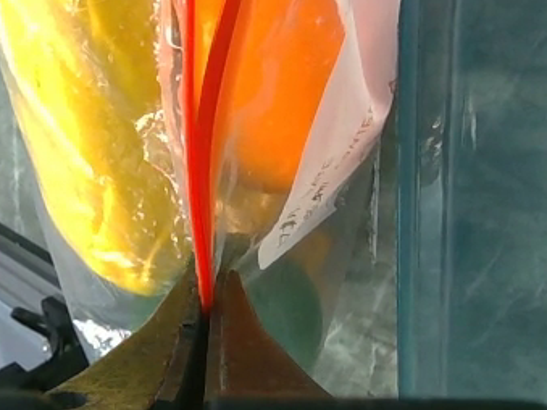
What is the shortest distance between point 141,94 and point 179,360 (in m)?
0.083

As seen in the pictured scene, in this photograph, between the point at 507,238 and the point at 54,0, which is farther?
the point at 507,238

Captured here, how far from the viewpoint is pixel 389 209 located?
0.908 feet

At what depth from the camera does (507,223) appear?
24.2cm

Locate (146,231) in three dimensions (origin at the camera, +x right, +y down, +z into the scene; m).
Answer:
(-0.033, 0.007, 0.161)

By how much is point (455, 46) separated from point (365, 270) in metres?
0.111

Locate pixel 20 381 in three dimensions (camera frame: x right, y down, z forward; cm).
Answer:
(-17.9, 12.5, 43.5)

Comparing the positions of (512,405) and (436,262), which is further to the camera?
(436,262)

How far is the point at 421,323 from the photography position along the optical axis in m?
0.285

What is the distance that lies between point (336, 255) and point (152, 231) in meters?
0.156

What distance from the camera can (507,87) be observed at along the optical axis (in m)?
0.225

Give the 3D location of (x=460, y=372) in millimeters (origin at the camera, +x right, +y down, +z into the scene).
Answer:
(80, 72, 278)

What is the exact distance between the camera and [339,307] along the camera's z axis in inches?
12.47

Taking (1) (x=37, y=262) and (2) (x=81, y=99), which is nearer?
(2) (x=81, y=99)

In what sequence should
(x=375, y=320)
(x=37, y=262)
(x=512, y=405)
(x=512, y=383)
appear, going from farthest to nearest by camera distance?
(x=37, y=262) > (x=375, y=320) > (x=512, y=383) > (x=512, y=405)

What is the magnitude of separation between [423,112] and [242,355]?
180mm

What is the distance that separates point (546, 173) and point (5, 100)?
1.400 feet

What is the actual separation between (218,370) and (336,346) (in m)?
0.249

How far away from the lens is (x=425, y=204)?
263mm

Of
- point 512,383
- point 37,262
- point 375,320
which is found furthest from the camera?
point 37,262

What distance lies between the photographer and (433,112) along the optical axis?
0.814ft

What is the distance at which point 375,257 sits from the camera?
0.290 m

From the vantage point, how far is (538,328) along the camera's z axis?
24.7 cm
